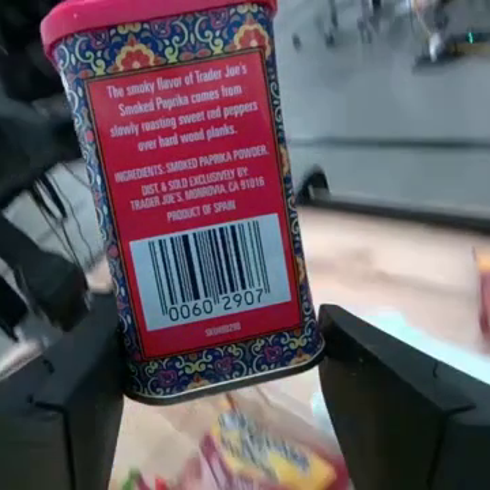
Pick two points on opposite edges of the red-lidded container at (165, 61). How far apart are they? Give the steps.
Real size: about 3.7 cm
Opposite edges: (96, 204), (290, 177)
Size in pixels = sqrt((290 - 96)^2 + (204 - 177)^2) = 196 px
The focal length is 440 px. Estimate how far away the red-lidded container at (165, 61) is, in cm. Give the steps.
Distance from the camera = focal length * real size / size in pixels = 440 * 3.7 / 196 = 8.3 cm
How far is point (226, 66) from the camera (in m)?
0.082
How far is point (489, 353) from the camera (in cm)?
44.7
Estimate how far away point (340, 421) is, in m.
0.088
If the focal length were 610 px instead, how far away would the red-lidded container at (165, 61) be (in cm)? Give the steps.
Distance from the camera = focal length * real size / size in pixels = 610 * 3.7 / 196 = 11.5 cm
